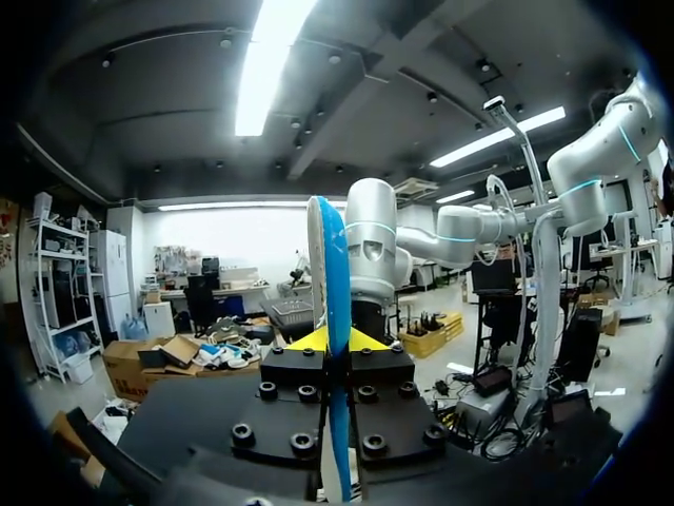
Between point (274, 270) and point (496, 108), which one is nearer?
point (496, 108)

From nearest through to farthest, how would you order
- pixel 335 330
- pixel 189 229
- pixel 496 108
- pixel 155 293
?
pixel 335 330
pixel 496 108
pixel 155 293
pixel 189 229

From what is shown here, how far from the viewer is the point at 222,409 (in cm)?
41.1

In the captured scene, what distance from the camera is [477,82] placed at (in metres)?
1.883

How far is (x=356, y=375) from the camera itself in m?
0.071

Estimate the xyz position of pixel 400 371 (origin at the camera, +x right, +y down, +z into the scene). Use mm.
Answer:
(23, 47, 72)

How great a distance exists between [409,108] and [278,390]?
3.886 metres

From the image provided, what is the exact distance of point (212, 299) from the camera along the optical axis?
3.020m

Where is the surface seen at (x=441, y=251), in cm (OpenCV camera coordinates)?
(29.4, 1.3, 59.2)

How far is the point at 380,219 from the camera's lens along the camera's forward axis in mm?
364

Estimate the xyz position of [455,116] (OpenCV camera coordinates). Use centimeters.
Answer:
(208.1, -233.8, 308.9)

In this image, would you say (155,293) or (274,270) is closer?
(155,293)

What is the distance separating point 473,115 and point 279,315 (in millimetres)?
4274

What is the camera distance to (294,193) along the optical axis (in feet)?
15.844

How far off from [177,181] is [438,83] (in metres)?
4.998

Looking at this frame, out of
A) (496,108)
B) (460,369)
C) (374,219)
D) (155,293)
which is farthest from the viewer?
(155,293)

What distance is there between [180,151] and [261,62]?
3.166 meters

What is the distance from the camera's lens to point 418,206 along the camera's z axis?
6445 mm

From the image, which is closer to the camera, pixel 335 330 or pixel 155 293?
pixel 335 330

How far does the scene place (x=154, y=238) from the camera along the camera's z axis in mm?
3682

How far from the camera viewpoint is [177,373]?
35.85 inches

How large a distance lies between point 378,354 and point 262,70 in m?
1.813

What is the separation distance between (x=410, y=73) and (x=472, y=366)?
3.483 m
